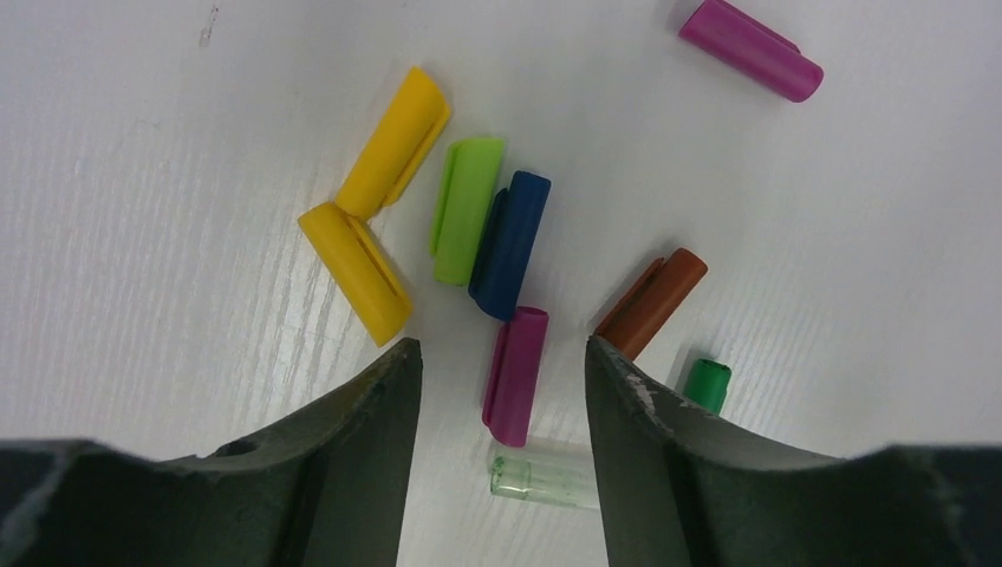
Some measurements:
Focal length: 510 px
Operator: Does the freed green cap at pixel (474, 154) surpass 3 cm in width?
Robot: no
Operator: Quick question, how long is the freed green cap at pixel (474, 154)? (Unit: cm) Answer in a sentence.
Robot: The true length of the freed green cap at pixel (474, 154), not its pixel size, is 4 cm.
